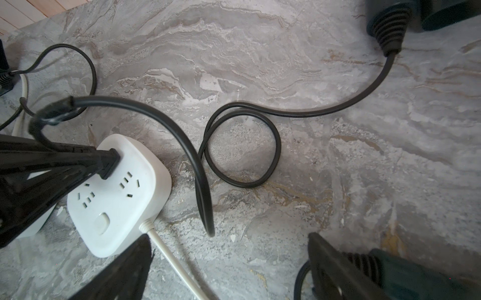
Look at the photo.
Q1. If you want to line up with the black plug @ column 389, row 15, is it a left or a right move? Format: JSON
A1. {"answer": "right"}

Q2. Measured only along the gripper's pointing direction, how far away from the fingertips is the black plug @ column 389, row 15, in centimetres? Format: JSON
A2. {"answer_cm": 11.1}

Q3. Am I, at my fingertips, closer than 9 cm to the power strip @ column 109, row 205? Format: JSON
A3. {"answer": false}

